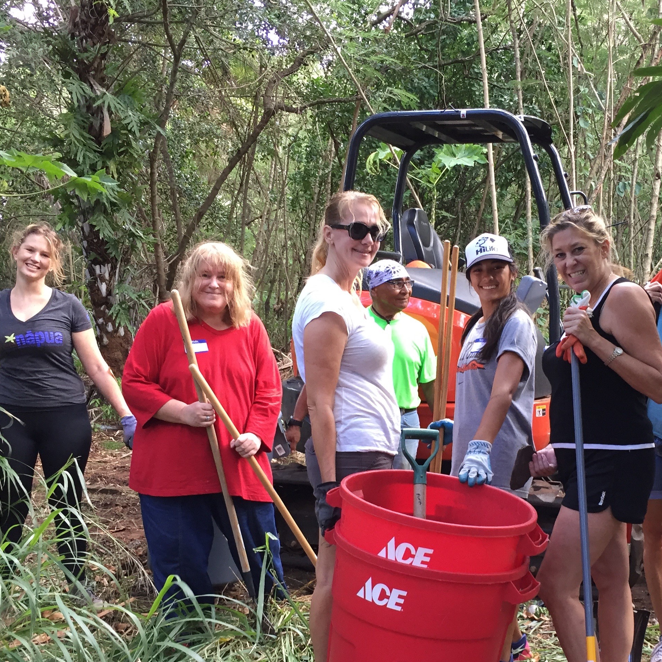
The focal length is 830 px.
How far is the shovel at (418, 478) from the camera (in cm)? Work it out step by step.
Edges: (422, 428), (417, 517)
True size ≈ 27.5 cm
Apparent size = √((422 − 417)² + (517 − 428)²) = 89 px
Depth = focal length × true size / apparent size = 830 × 27.5 / 89 = 256.5 cm
